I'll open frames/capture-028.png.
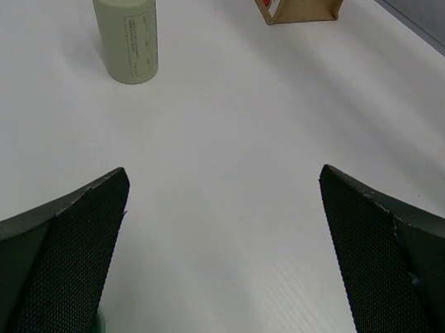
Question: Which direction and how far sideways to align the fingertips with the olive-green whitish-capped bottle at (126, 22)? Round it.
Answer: From here, 4 in left.

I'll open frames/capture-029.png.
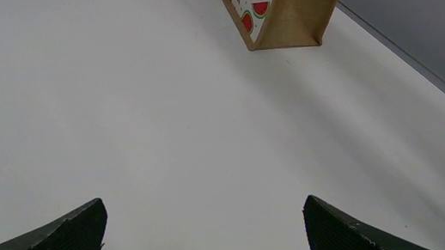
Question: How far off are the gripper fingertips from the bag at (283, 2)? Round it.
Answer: It's 17 in.

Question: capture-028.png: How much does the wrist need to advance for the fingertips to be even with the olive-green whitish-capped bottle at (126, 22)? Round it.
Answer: It's 9 in.

